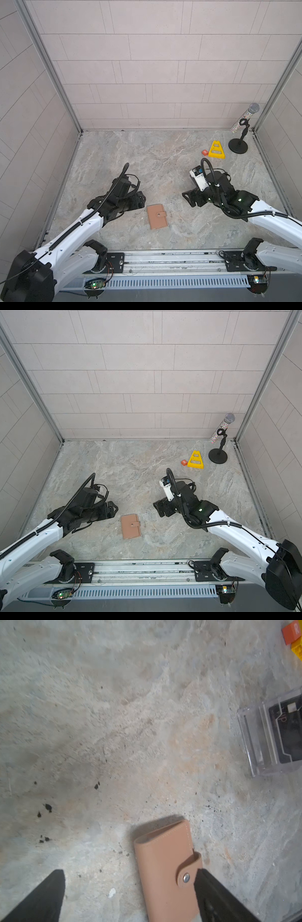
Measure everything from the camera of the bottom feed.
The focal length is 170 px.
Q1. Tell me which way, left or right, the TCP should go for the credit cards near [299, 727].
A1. Easy: right.

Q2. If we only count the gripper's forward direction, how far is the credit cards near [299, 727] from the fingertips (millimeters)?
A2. 189 millimeters forward.

